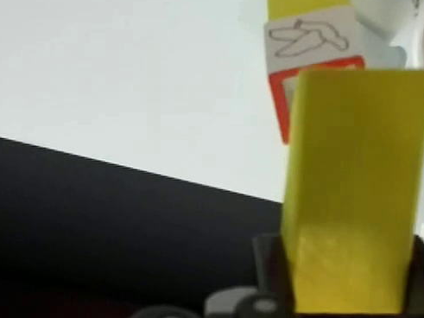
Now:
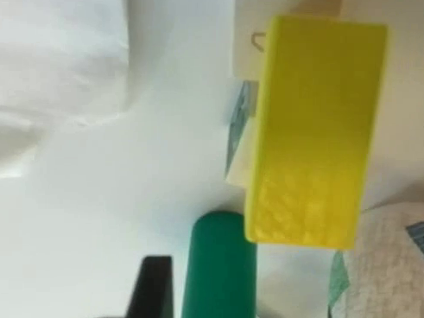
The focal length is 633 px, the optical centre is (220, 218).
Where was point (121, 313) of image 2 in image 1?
[229, 51]
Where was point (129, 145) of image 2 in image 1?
out of view
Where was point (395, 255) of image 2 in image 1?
out of view
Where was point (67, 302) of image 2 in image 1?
[182, 50]
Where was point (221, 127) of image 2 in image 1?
out of view
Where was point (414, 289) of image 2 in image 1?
out of view
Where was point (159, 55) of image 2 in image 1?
out of view
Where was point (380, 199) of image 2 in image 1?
out of view
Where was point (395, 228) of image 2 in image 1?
out of view
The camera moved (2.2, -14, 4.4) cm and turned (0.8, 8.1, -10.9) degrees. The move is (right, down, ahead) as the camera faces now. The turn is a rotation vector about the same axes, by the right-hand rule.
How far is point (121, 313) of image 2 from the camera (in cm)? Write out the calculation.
In image 1: (229, 51)
Lens distortion: small
Without the rotation = (229, 51) rotated by (-0.8, -8.1, 10.9) degrees = (171, 56)
Parallax in y = 56 − 313 = -257 px
Pixels from centre = 56 − 218 = -162 px
Depth = (focal length × move down − pixels from centre × move ahead) ÷ parallax = (633 × (-14) − (-162) × 4.4) ÷ (-257) = (-8862 − (-712.8)) ÷ (-257) = -8149.2 ÷ (-257) = 31.7 cm
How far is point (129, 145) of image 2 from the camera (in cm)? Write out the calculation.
In image 1: out of view, so can't triangulate
Depth by eye ≈ 23.8 cm
